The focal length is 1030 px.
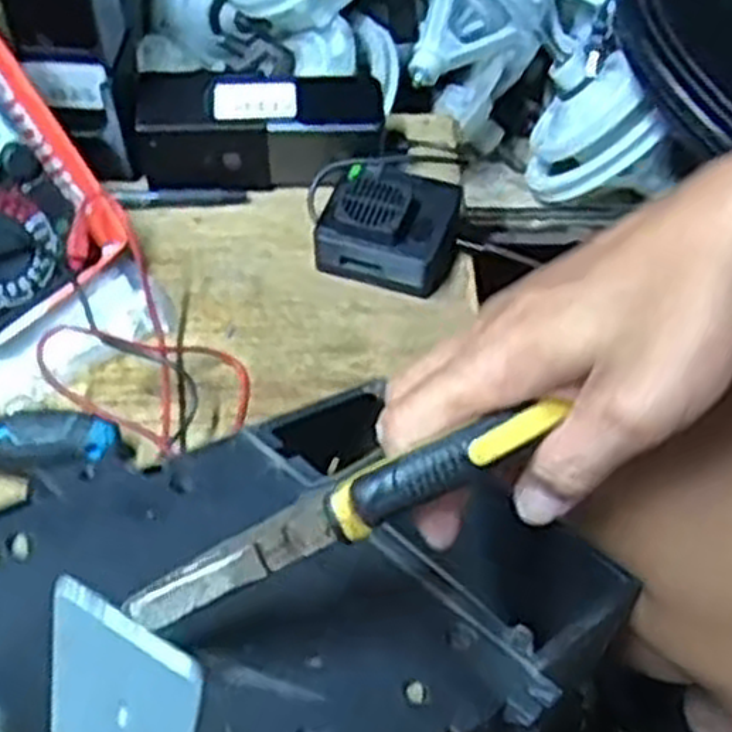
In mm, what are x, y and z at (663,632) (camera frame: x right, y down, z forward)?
(135, 120, 456)

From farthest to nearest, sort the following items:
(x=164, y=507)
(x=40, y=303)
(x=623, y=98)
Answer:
(x=623, y=98), (x=40, y=303), (x=164, y=507)

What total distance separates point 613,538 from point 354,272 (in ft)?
0.900

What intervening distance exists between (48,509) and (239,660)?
96 millimetres

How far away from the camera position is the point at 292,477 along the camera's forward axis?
445 millimetres

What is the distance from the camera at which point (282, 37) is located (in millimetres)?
898

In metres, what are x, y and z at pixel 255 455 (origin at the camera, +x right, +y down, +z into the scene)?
(-0.048, 0.039, 0.450)

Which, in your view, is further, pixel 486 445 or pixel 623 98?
pixel 623 98

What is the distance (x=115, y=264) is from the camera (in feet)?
2.085

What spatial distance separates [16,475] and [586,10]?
62.1 centimetres

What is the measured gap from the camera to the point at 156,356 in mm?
593

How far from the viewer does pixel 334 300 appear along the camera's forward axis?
646mm

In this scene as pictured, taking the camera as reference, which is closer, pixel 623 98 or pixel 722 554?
pixel 722 554

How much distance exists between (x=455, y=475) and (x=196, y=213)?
41.0 cm

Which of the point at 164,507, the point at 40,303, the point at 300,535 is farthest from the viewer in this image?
the point at 40,303

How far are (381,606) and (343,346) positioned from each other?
0.260 metres

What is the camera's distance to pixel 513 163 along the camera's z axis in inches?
37.66

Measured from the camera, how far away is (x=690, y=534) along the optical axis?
0.426m

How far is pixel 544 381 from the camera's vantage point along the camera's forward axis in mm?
331

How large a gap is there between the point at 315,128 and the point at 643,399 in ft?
1.335

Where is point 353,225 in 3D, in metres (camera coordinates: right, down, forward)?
(-0.007, -0.084, 0.634)

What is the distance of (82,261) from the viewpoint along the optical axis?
2.037ft

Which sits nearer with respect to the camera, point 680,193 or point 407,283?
point 680,193
